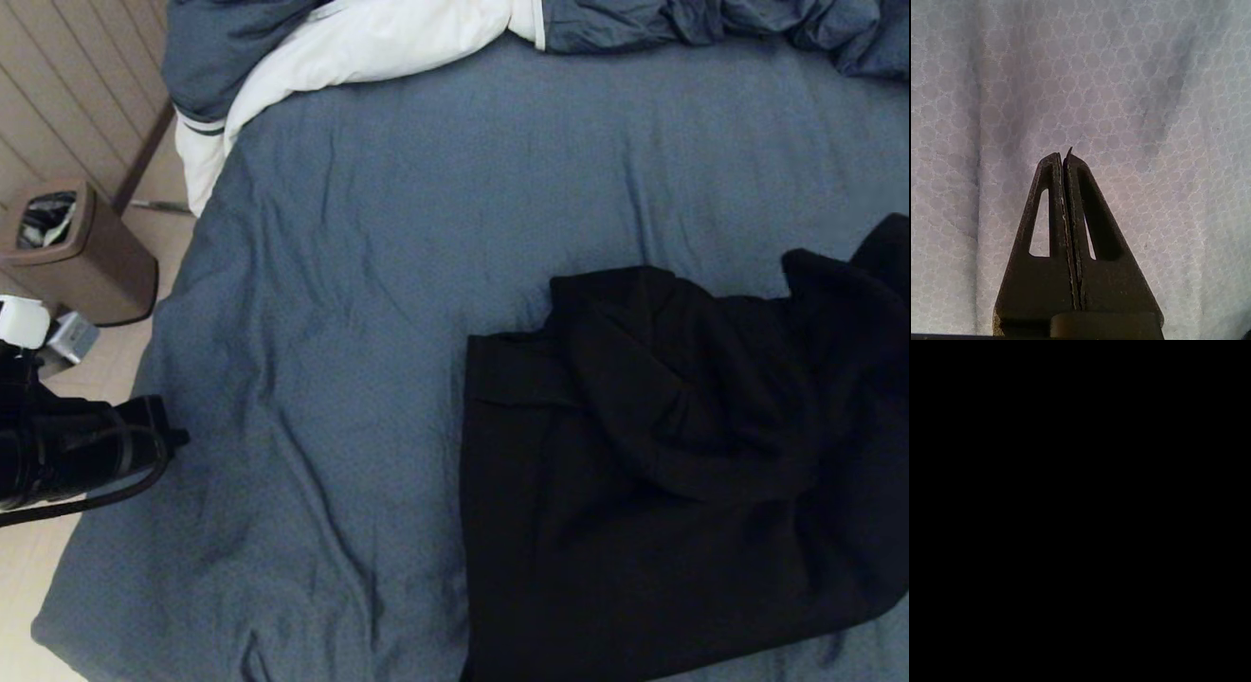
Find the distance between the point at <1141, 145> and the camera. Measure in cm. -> 15.1 centimeters
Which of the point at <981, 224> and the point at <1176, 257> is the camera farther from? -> The point at <1176, 257>
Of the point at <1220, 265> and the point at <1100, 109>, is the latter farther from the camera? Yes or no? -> No
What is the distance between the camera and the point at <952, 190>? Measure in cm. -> 13.6 centimeters
